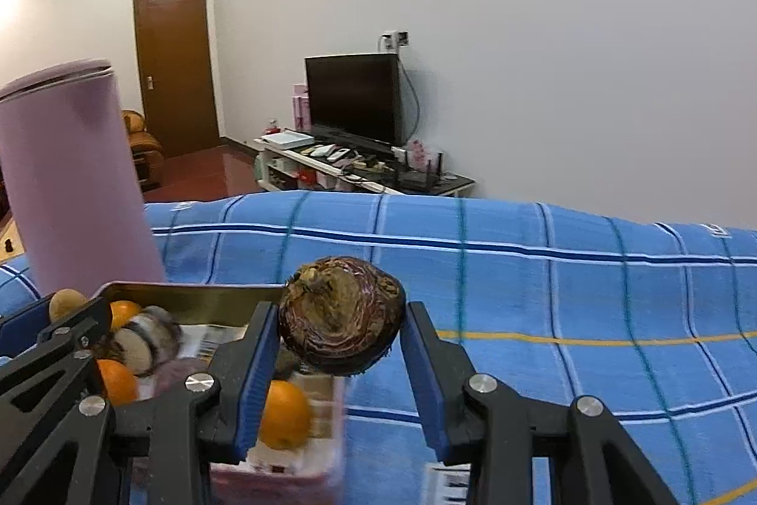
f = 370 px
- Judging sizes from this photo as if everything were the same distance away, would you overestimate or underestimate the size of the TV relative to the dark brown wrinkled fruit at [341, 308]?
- Underestimate
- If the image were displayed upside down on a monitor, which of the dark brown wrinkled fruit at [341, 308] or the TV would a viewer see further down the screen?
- The TV
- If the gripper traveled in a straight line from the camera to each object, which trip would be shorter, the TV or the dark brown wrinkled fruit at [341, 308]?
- The dark brown wrinkled fruit
